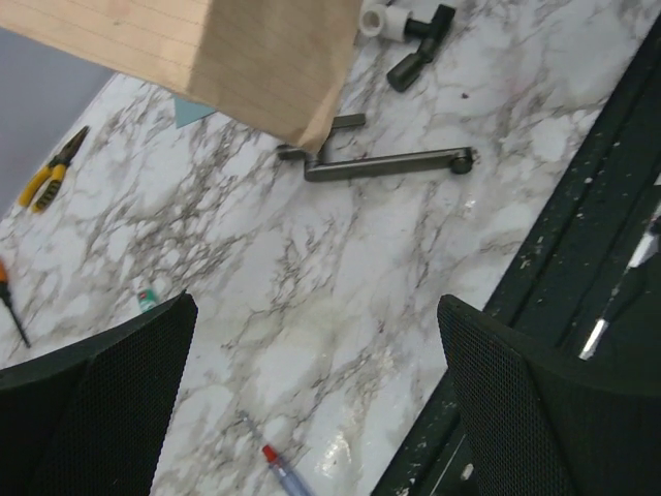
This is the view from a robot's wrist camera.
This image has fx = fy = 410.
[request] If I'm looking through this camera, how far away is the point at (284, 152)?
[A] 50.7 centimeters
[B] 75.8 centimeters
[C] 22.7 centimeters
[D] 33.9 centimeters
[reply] [A]
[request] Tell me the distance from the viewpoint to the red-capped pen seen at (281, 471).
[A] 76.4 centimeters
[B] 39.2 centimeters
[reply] [B]
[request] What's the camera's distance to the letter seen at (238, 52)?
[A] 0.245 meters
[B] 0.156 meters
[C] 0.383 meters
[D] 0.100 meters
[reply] [B]
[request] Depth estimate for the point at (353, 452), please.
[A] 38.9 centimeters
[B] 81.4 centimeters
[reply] [A]
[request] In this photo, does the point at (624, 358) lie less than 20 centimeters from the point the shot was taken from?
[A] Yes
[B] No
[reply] [B]
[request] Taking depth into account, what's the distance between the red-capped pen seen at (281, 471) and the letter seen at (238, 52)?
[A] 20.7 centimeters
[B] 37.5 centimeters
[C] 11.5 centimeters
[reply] [B]
